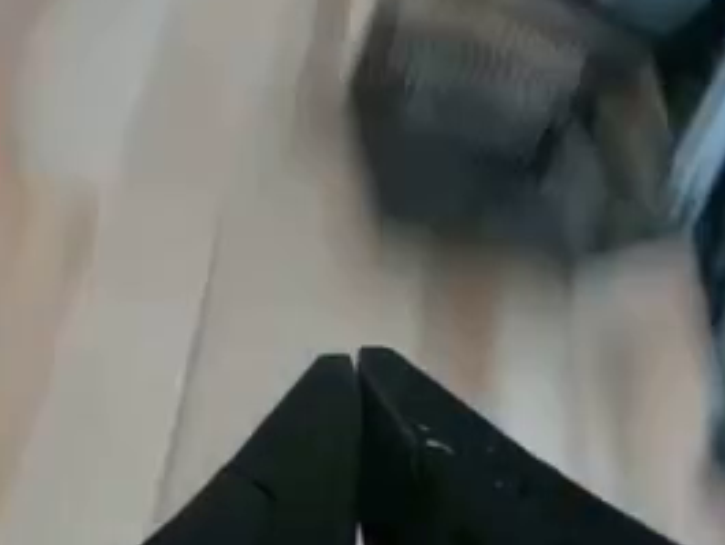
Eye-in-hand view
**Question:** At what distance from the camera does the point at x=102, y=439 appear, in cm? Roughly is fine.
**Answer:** That's 27cm.

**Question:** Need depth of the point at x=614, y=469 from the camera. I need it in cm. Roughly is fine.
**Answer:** It's 41cm away.

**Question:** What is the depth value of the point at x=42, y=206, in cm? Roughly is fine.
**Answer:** Close to 30cm.

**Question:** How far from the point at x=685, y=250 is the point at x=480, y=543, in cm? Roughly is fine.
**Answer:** It comes to 53cm.

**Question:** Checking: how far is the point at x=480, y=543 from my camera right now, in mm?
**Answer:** Roughly 64mm.

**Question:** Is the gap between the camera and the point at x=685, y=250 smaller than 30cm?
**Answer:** no

